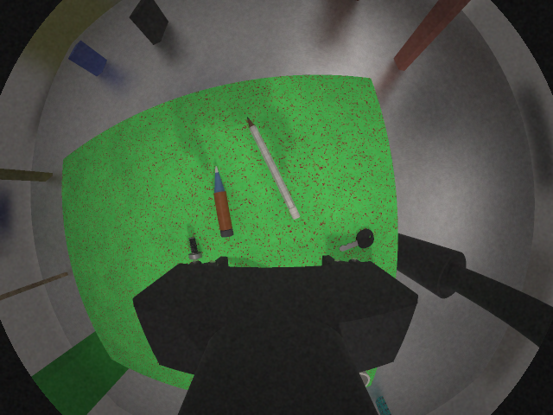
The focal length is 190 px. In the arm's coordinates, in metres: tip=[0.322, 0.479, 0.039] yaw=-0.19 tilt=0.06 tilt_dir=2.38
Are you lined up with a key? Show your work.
Key: at (360, 240)
Going straight down, the gripper lands at: (277, 244)
Gap right in the image: about 0.109 m
Gap up in the image: about 0.003 m
Image right, in the arm's axes = (cos(yaw), sin(yaw)) = (cos(-0.19), sin(-0.19)) = (0.982, -0.189)
Image up, in the arm's axes = (-sin(yaw), cos(yaw)) = (0.189, 0.982)
Move = gap right * image right + gap up * image up = 0.109 * (0.982, -0.189) + 0.003 * (0.189, 0.982) = (0.108, -0.018) m
Target = tip + move = (0.322, 0.479) + (0.108, -0.018) = (0.430, 0.461) m
Length of the move = sqrt(0.108^2 + (-0.018)^2) = 0.109 m
Lined up (within 0.02 m)? 0.109 >= 0.02, so no
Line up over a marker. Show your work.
Marker: at (222, 207)
Going straight down, the gripper lands at: (277, 244)
Gap right in the image: about -0.066 m
Gap up in the image: about 0.048 m
Image right, in the arm's axes = (cos(yaw), sin(yaw)) = (cos(-0.19), sin(-0.19)) = (0.982, -0.189)
Image up, in the arm's axes = (-sin(yaw), cos(yaw)) = (0.189, 0.982)
Move = gap right * image right + gap up * image up = -0.066 * (0.982, -0.189) + 0.048 * (0.189, 0.982) = (-0.056, 0.060) m
Target = tip + move = (0.322, 0.479) + (-0.056, 0.060) = (0.266, 0.539) m
Length of the move = sqrt((-0.056)^2 + 0.060^2) = 0.082 m
Lined up already (within 0.02 m)? 0.082 >= 0.02, so no
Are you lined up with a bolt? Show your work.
Bolt: at (193, 249)
Going straight down, the gripper lands at: (277, 244)
Gap right in the image: about -0.109 m
Gap up in the image: about -0.008 m
Image right, in the arm's axes = (cos(yaw), sin(yaw)) = (cos(-0.19), sin(-0.19)) = (0.982, -0.189)
Image up, in the arm's axes = (-sin(yaw), cos(yaw)) = (0.189, 0.982)
Move = gap right * image right + gap up * image up = -0.109 * (0.982, -0.189) + (-0.008) * (0.189, 0.982) = (-0.109, 0.013) m
Target = tip + move = (0.322, 0.479) + (-0.109, 0.013) = (0.213, 0.492) m
Length of the move = sqrt((-0.109)^2 + 0.013^2) = 0.110 m
Lined up (within 0.02 m)? 0.110 >= 0.02, so no
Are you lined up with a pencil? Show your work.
Pencil: at (273, 170)
Going straight down, the gripper lands at: (277, 244)
Gap right in the image: about -0.004 m
Gap up in the image: about 0.092 m
Image right, in the arm's axes = (cos(yaw), sin(yaw)) = (cos(-0.19), sin(-0.19)) = (0.982, -0.189)
Image up, in the arm's axes = (-sin(yaw), cos(yaw)) = (0.189, 0.982)
Move = gap right * image right + gap up * image up = -0.004 * (0.982, -0.189) + 0.092 * (0.189, 0.982) = (0.013, 0.091) m
Target = tip + move = (0.322, 0.479) + (0.013, 0.091) = (0.335, 0.570) m
Length of the move = sqrt(0.013^2 + 0.091^2) = 0.092 m
Lined up (within 0.02 m)? 0.092 >= 0.02, so no
